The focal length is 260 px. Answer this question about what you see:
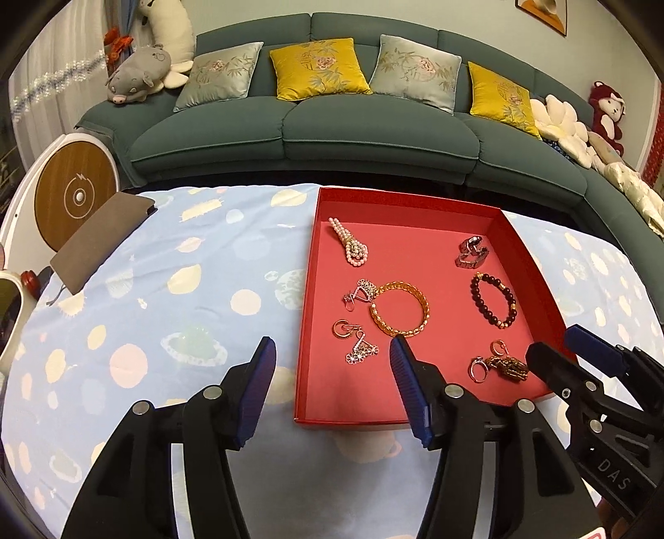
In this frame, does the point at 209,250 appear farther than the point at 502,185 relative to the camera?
No

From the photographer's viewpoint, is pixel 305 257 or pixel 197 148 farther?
pixel 197 148

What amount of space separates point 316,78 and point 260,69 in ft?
1.126

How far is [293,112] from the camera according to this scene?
77.1cm

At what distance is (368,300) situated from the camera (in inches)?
9.40

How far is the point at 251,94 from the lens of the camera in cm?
98.1

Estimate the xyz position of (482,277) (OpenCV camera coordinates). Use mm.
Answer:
(172, -1, 262)

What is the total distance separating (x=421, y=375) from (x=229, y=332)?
0.594 feet

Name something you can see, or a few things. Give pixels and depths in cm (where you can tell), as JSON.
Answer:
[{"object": "red tray", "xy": [415, 203], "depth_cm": 29.1}, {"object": "pearl hair clip", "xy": [352, 246], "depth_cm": 27.3}, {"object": "dark bead bracelet", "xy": [495, 301]}, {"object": "small hoop earring", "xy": [342, 328]}, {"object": "brown notebook", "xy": [104, 241]}, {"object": "sparkly earring", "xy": [360, 293], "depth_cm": 24.6}]

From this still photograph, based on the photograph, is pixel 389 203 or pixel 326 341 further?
pixel 389 203

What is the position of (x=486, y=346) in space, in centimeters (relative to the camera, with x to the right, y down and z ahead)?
(14.6, 6.5, 20.9)

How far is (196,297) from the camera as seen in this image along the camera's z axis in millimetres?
237

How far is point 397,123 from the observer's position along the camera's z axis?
74.1 centimetres

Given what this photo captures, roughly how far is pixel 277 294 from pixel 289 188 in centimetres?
19.3

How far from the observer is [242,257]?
27.3cm

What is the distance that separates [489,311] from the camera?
0.749 ft

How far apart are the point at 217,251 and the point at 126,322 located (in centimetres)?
13.8

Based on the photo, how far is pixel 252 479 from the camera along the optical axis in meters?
0.136
